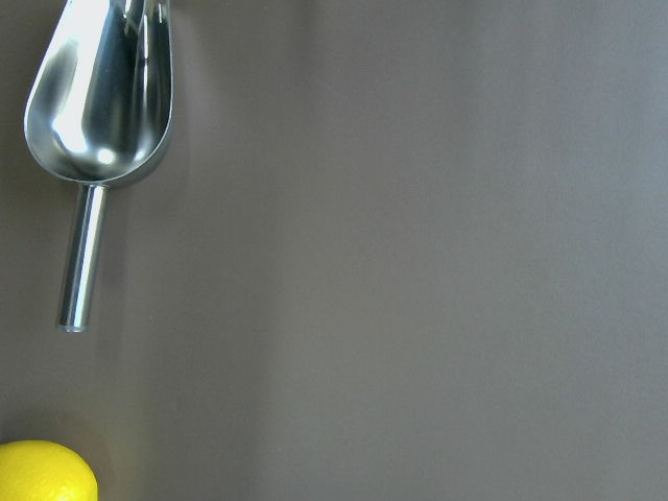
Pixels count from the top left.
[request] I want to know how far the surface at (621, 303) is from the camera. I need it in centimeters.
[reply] 33.9cm.
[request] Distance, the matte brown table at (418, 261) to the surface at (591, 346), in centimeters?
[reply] 13.6cm.
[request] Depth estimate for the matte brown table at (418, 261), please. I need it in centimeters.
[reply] 34.4cm.
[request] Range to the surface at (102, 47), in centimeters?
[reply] 32.6cm.
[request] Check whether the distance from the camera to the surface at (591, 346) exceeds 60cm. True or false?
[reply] False.
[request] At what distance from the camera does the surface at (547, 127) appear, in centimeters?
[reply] 33.5cm.
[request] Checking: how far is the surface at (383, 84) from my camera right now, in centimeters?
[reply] 33.9cm.
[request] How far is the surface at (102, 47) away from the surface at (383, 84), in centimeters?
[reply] 19.3cm.
